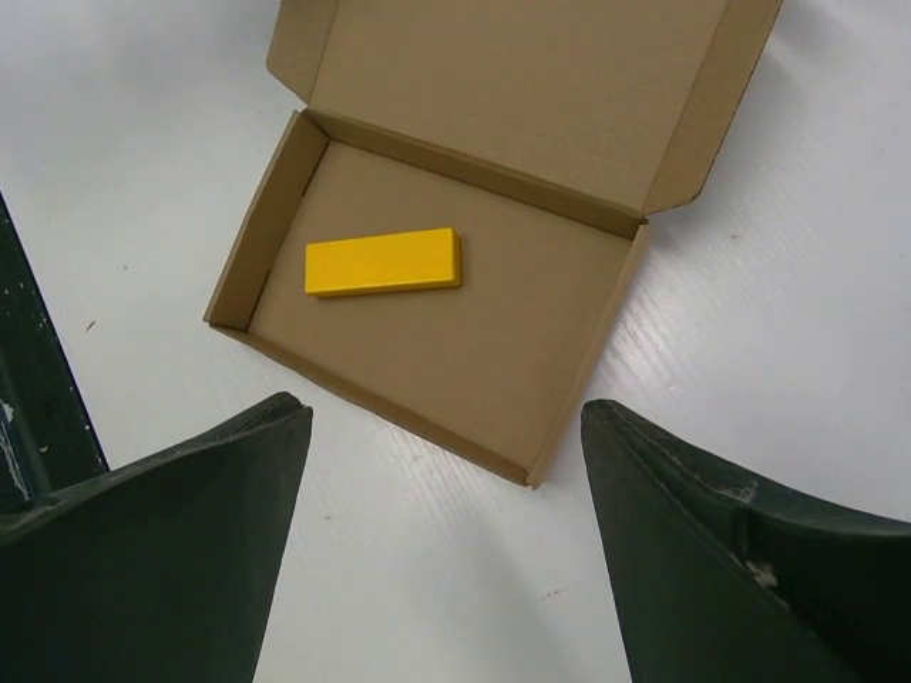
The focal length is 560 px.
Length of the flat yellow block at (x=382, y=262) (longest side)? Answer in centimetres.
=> Based on the photo, the length of the flat yellow block at (x=382, y=262) is estimated at 9.0 centimetres.
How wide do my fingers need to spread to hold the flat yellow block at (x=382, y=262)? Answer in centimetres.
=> A gripper closing on the flat yellow block at (x=382, y=262) needs an opening of about 3.1 centimetres.
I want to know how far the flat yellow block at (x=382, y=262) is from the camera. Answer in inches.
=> The flat yellow block at (x=382, y=262) lies at roughly 11.9 inches from the camera.
